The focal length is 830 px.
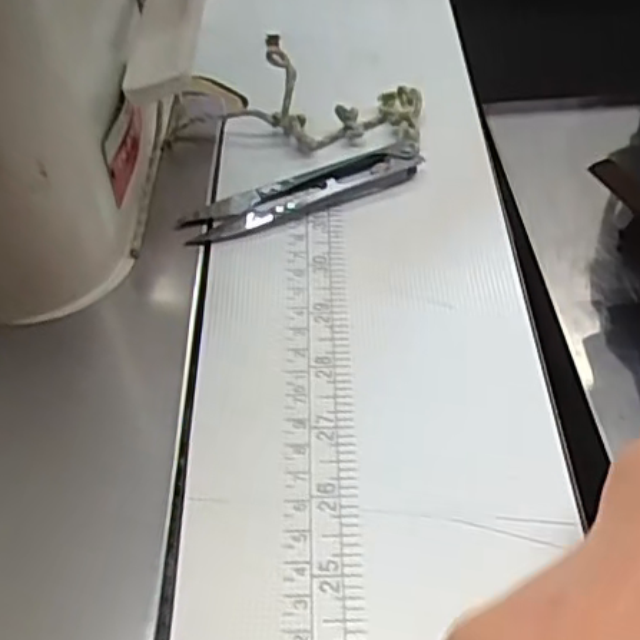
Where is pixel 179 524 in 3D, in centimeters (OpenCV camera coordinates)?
(-4.2, 6.2, 25.2)

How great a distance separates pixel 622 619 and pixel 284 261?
192 millimetres

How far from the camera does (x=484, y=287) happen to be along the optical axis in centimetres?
30.8

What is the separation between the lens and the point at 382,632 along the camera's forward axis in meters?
0.227

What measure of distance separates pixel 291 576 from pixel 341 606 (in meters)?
0.017

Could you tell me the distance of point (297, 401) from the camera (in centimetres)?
27.9

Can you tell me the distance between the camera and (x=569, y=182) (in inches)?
29.60

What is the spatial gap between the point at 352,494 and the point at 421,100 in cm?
20.5

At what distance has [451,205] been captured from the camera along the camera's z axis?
13.46 inches

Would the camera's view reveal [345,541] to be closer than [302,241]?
Yes

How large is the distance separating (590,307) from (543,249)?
7.5 centimetres

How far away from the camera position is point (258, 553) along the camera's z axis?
0.243m

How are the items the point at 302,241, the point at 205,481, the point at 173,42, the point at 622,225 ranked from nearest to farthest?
the point at 205,481, the point at 173,42, the point at 302,241, the point at 622,225

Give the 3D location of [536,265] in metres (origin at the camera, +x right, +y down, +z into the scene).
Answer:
(0.181, -0.046, 0.692)

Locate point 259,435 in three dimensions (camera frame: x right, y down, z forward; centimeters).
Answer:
(-2.0, 3.8, 27.1)

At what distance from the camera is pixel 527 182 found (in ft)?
2.445

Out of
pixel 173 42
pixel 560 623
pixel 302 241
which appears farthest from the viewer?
pixel 302 241

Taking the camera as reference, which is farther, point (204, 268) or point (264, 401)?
point (204, 268)

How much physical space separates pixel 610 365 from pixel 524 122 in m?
0.305

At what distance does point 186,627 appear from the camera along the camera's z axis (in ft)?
0.749

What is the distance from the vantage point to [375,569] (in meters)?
0.239

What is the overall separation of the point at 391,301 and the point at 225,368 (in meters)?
0.068

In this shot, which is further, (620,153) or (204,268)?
(620,153)
